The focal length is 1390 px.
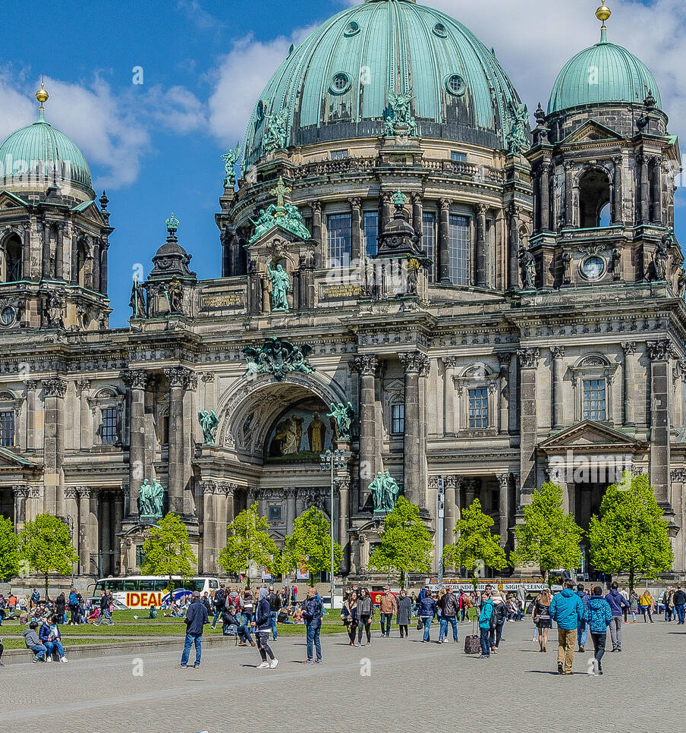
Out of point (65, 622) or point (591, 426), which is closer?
point (65, 622)

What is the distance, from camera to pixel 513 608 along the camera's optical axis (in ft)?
201

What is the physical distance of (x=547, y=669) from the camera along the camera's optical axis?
34478mm

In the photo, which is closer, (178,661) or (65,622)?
(178,661)

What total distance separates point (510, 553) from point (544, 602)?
33.8 meters

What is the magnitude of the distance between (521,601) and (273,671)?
37.6 m

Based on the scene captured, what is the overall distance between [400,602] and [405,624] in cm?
84

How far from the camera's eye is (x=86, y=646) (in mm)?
40122

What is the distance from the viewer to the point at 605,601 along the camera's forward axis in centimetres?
3394

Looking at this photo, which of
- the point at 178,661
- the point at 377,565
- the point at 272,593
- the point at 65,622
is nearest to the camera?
the point at 178,661

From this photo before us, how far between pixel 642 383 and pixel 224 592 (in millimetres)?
31480

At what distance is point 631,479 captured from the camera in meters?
75.1

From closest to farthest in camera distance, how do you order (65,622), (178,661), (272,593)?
(178,661) → (272,593) → (65,622)

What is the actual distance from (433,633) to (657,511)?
23.4 metres

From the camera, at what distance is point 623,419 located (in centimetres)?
7887

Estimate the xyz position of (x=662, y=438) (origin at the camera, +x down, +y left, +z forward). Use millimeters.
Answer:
(3983, -17759, 76941)

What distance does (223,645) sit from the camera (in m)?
46.8

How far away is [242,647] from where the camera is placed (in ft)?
148

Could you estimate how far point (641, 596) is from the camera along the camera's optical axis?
232 ft

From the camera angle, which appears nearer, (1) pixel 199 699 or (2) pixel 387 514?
(1) pixel 199 699

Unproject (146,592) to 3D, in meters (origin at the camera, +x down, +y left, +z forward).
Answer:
(12.24, 10.68, 76.08)

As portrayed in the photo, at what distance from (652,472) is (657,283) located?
34.8ft

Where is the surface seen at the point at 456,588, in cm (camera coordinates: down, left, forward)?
(1188, -609, 7478)
